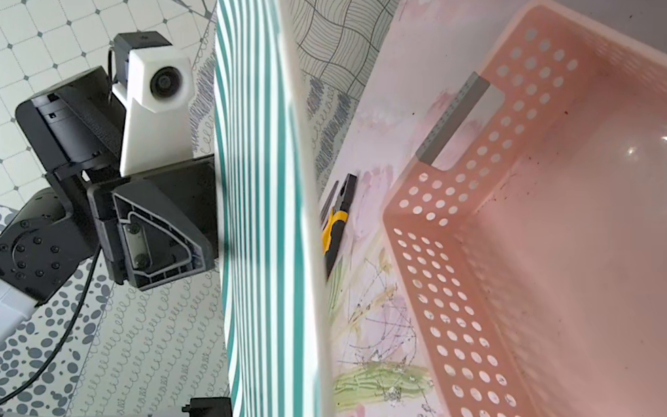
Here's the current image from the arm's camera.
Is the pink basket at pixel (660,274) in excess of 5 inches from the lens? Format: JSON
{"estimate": true}

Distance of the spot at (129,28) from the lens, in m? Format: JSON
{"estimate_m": 0.648}

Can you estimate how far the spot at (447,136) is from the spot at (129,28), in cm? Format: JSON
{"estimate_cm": 50.1}

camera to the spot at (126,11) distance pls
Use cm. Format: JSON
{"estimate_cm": 64.1}

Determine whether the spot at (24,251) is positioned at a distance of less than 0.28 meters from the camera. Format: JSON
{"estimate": false}

